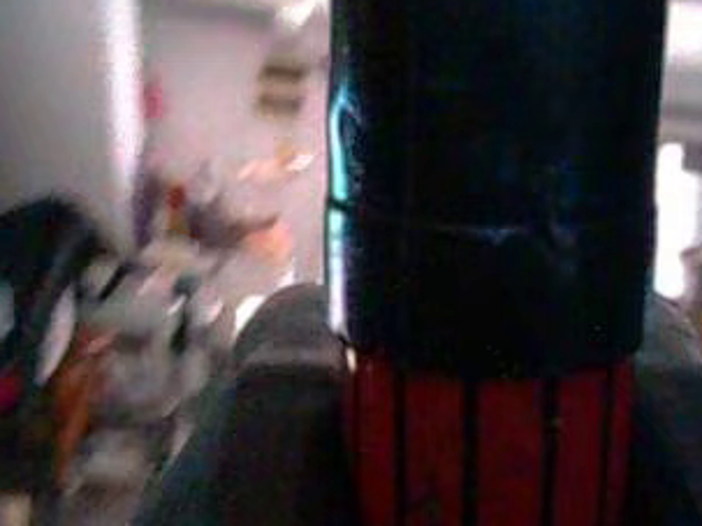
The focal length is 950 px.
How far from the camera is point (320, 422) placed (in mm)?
67

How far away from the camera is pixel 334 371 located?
2.77 inches

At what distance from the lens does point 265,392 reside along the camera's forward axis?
0.223ft

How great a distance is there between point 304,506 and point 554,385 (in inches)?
0.69

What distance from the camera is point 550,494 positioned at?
6.0 centimetres

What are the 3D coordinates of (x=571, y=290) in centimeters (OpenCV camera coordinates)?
(1.3, 0.2, 5.7)

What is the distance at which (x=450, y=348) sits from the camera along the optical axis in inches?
2.29

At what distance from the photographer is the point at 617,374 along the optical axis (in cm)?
6.1

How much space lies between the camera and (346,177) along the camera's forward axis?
0.060 m

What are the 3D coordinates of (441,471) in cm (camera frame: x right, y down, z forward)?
(0.6, 1.3, 6.0)

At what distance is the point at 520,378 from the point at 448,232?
10mm

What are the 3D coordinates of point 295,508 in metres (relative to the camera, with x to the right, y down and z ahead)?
(-0.003, 0.016, 0.060)

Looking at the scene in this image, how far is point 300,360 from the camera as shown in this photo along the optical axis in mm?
71

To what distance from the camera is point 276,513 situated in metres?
0.059
